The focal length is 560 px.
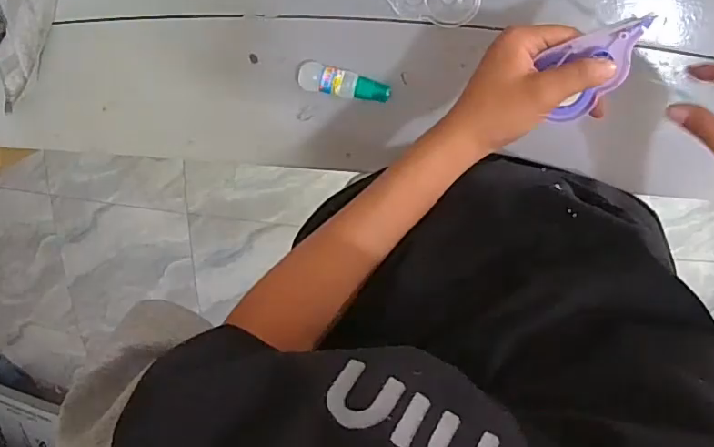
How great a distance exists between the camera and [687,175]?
1.441ft

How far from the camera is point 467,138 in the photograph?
32.6cm

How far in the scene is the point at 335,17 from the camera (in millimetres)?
445

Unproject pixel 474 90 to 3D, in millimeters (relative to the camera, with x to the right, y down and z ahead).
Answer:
(69, -80, 326)

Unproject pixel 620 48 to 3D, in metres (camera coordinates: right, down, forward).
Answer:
(0.157, -0.107, 0.301)

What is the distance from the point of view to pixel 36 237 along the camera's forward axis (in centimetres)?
168.3

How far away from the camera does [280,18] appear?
0.456 m

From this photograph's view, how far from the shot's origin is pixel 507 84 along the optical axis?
31.2cm

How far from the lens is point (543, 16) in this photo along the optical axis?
41.2 centimetres

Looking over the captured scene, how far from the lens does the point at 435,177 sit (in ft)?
1.097

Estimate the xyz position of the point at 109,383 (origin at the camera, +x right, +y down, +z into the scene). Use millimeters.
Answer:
(-135, 84, 269)

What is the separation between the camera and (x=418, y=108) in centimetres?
46.5
